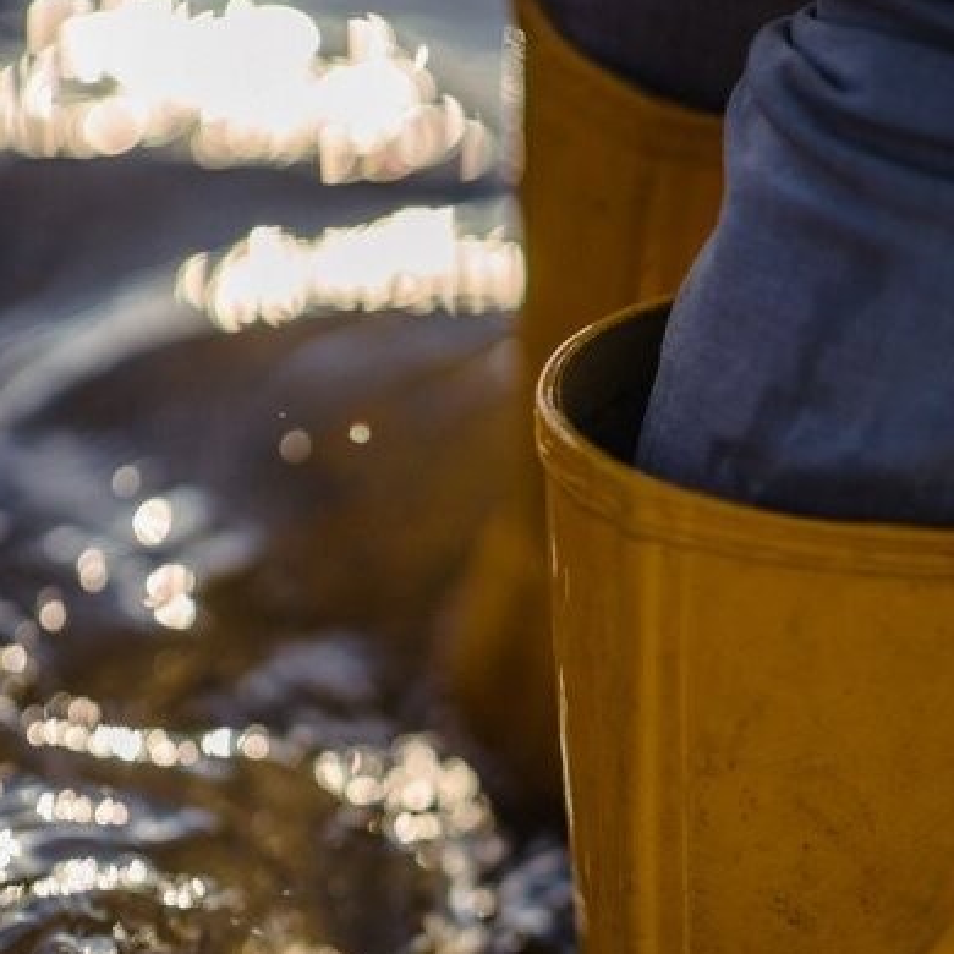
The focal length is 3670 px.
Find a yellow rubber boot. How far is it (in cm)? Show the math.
Location: (583, 270)
Opposite edges: (502, 776), (620, 79)
Size in the image = sqrt((620 - 502)^2 + (776 - 79)^2) = 707 px
True size ≈ 17.5 cm
Distance = focal length * true size / size in the image = 3670 * 17.5 / 707 = 90.8 cm
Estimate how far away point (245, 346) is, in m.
1.123
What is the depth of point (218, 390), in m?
1.103
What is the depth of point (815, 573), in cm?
74.0
